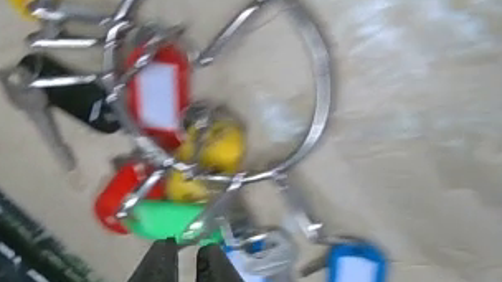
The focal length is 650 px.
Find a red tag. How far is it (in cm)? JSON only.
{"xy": [157, 93], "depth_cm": 24.3}
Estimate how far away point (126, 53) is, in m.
0.240
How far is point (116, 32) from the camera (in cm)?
23.3
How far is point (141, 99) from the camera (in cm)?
24.8
